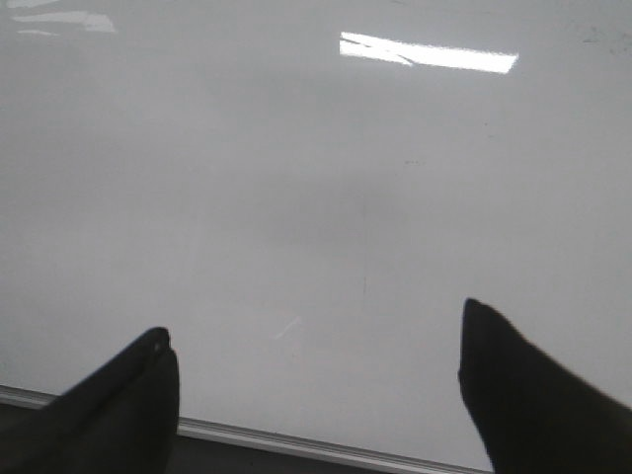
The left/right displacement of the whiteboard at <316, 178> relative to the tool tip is 2 millimetres to the left.
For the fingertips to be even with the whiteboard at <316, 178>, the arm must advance 235 millimetres.
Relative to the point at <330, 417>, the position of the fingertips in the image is higher.
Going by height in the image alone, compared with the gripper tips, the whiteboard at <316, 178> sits higher.
